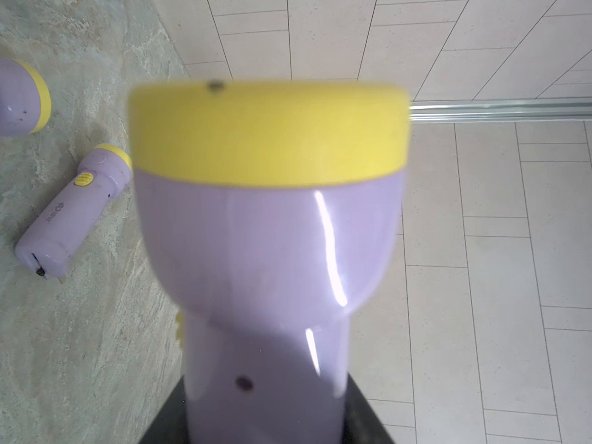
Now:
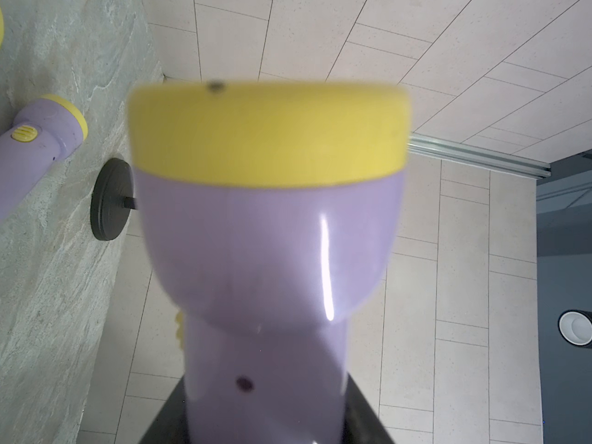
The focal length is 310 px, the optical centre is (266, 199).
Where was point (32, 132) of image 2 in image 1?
[89, 177]
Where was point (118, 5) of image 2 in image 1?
[152, 56]
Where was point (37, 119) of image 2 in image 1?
[92, 166]
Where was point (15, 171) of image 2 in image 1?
[79, 210]
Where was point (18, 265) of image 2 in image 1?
[98, 290]
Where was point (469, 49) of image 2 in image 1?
out of view
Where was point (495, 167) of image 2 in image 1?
[590, 117]
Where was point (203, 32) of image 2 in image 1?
[232, 59]
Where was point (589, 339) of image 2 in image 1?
out of view
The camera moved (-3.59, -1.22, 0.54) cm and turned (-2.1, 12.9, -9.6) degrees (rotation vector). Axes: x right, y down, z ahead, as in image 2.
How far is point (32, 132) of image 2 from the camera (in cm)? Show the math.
In image 1: (89, 177)
Lens distortion: small
With the camera's turn undone = (89, 177) rotated by (2.1, -12.9, 9.6) degrees = (-11, 119)
Shift in x = -11 - 32 = -43 px
Pixels from centre = -11 - 266 = -277 px
Depth = (focal length * move right - pixels from centre * move ahead) / shift = (310 * (-3.59) - (-277) * 0.54) / (-43) = (-1112.9 - (-149.58)) / (-43) = -963.32 / (-43) = 22.4 cm
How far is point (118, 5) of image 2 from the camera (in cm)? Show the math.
In image 1: (152, 56)
Lens distortion: small, but non-square pixels can throw off triangulation
Depth ~ 37.8 cm
